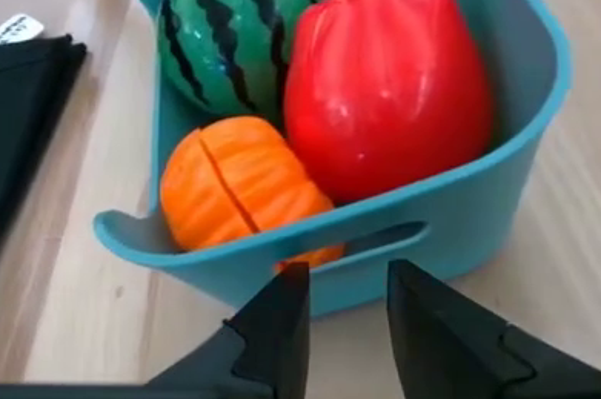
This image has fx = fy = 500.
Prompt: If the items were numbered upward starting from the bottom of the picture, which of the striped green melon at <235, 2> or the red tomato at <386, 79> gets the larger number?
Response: the striped green melon

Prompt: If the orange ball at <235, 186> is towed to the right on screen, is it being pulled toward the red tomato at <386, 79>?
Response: yes

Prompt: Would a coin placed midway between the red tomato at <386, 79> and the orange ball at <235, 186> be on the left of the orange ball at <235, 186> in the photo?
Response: no

